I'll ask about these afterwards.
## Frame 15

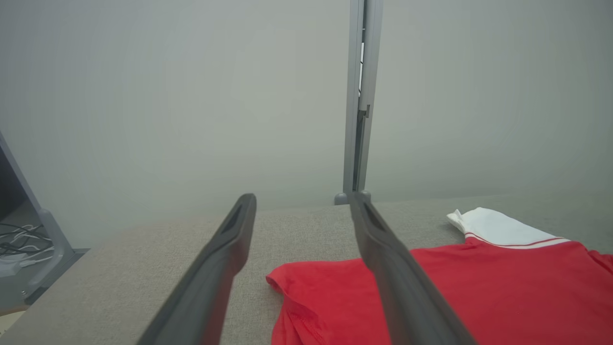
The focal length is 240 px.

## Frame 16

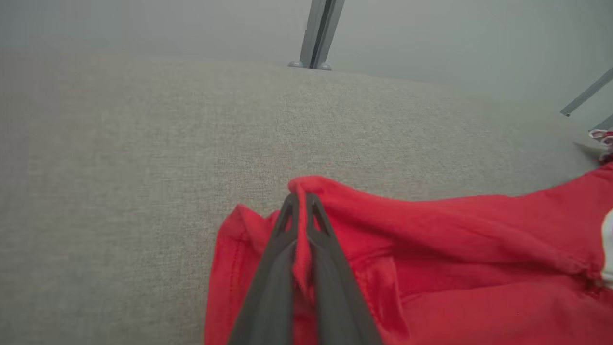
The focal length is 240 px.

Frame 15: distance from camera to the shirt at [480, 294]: 9.4in
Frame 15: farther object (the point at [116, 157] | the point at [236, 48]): the point at [116, 157]
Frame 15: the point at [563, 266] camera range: 10.4in
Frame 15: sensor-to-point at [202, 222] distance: 16.3in
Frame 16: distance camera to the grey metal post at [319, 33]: 22.1in
